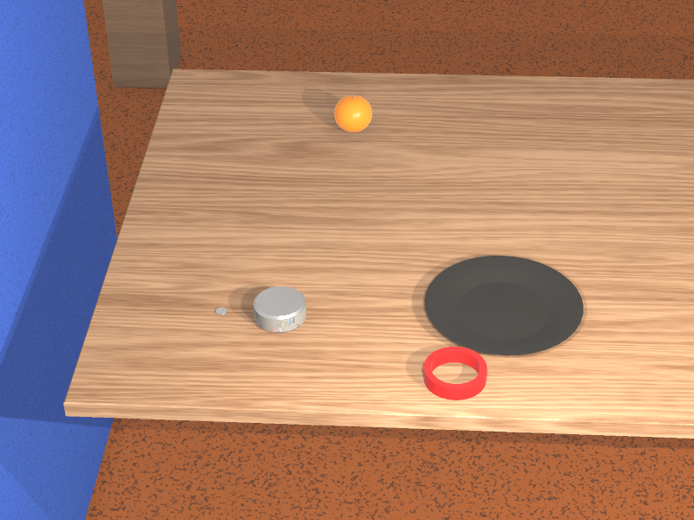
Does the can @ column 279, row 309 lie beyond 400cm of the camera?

No

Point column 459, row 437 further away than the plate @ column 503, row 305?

Yes

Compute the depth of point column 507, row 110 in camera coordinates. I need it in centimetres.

281cm

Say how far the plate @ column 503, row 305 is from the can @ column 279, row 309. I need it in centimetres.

37cm

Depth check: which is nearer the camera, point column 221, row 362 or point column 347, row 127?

Point column 221, row 362

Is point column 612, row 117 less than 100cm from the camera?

No

